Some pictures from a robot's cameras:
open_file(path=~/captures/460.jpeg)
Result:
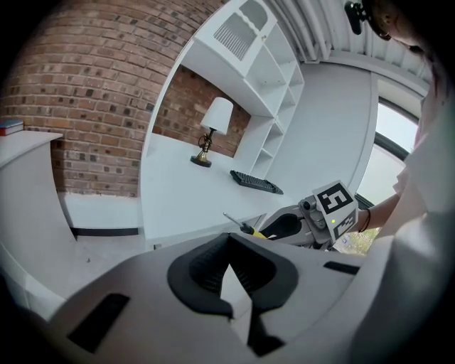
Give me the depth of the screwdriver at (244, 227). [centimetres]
17.3
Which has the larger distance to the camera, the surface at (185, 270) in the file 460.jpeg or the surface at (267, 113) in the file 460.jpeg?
surface at (267, 113) in the file 460.jpeg
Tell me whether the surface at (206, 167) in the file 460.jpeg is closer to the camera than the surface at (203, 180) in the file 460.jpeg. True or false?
False.
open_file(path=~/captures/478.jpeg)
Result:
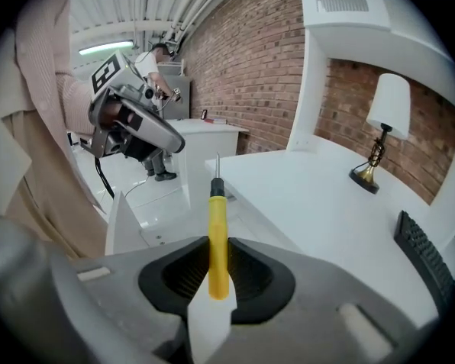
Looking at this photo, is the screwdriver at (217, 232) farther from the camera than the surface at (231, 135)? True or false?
False.
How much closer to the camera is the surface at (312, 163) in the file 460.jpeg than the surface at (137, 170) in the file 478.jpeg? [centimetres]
67.3
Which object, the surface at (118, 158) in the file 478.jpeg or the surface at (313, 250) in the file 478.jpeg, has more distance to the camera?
surface at (118, 158) in the file 478.jpeg
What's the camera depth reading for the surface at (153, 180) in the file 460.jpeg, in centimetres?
25.6
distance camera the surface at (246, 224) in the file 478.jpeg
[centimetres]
35.0
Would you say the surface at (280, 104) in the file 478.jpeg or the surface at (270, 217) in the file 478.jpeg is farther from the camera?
surface at (280, 104) in the file 478.jpeg
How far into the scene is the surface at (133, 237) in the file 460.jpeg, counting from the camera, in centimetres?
67.0
